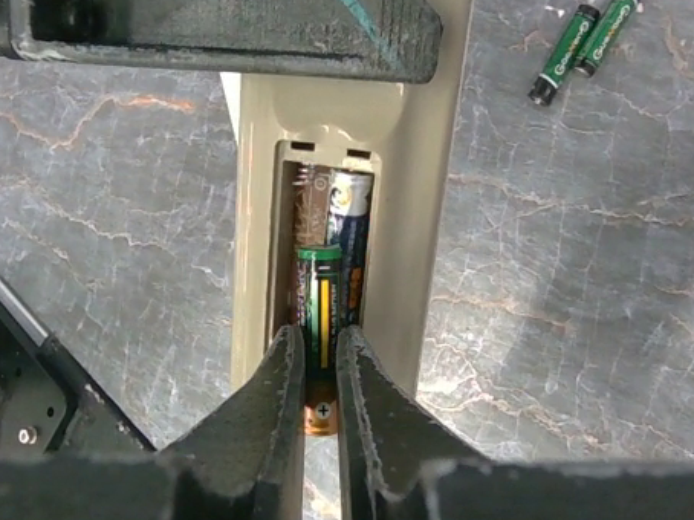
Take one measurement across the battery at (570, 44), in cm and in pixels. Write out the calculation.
Physical size: about 4.4 cm
Endpoints: (538, 104), (592, 6)
Apparent size = sqrt((592 - 538)^2 + (104 - 6)^2) = 112 px
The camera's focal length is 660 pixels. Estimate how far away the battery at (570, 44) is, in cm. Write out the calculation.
Distance from the camera = focal length * physical size / apparent size = 660 * 4.4 / 112 = 25.9 cm
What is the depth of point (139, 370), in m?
0.372
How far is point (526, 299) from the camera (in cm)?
27.3
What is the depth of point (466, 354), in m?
0.282
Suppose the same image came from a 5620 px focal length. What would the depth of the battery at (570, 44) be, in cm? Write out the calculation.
Distance from the camera = focal length * physical size / apparent size = 5620 * 4.4 / 112 = 220.8 cm
